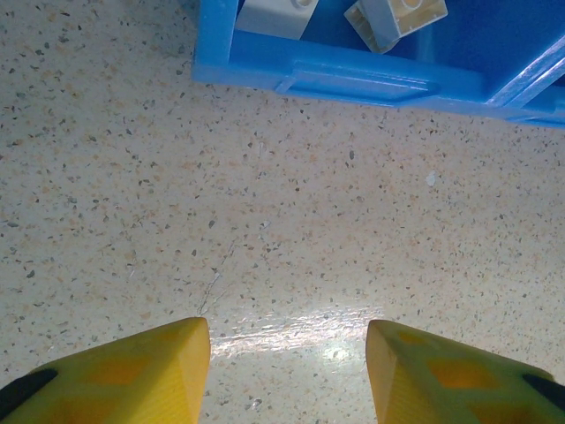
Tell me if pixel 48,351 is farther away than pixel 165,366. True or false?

true

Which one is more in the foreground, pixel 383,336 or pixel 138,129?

pixel 383,336

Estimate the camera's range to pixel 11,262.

16.6 cm

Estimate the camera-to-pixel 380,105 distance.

18.7 cm

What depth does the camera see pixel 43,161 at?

16.5 cm

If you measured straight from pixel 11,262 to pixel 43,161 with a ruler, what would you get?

5.2 cm

